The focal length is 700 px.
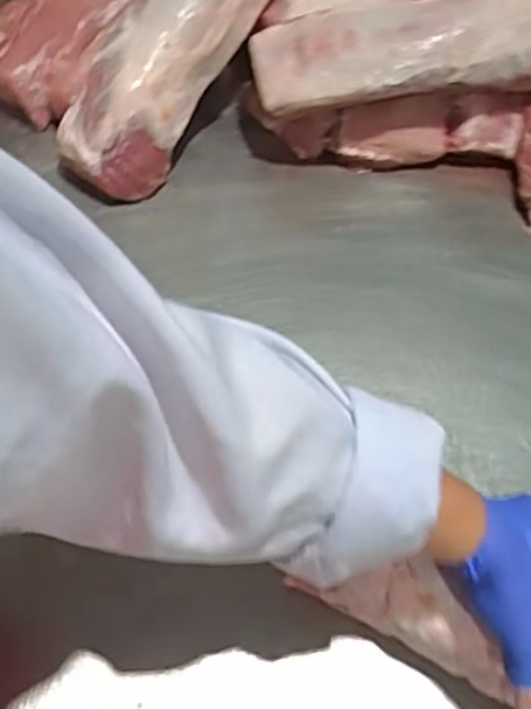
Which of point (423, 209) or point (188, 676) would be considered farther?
point (423, 209)

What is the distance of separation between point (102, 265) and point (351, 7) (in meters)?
0.683

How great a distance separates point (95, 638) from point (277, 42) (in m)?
0.662

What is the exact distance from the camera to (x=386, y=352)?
2.280 feet

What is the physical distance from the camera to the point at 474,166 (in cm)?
86.9

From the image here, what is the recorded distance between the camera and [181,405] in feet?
0.977

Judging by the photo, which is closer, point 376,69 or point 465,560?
point 465,560

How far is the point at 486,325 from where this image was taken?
2.370ft

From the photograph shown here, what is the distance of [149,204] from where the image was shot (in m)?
0.807

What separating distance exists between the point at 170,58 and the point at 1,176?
0.590m

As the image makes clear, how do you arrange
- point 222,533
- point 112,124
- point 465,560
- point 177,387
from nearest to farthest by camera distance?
point 177,387
point 222,533
point 465,560
point 112,124

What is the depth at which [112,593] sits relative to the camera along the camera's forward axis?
1.737 feet

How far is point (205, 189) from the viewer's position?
823mm

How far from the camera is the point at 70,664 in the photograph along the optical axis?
0.510 meters

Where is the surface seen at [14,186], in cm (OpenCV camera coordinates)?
(-9.3, -6.2, 25.4)

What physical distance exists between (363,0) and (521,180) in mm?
282

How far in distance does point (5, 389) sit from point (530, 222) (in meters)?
0.705

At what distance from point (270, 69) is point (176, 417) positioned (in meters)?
0.604

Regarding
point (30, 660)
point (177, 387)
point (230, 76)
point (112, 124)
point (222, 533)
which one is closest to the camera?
point (177, 387)

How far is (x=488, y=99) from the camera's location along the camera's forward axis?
0.837 m

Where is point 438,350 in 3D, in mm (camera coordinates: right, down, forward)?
(166, -3, 695)

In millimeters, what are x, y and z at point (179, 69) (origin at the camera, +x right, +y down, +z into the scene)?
(-98, -317, 785)

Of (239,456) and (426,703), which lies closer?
(239,456)
